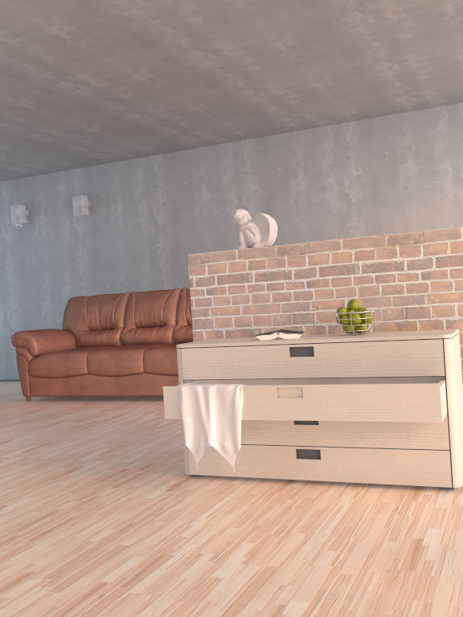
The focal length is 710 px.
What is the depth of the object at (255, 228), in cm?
365.9
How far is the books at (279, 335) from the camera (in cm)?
322.6
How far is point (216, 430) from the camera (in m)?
2.925
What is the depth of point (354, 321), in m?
3.085
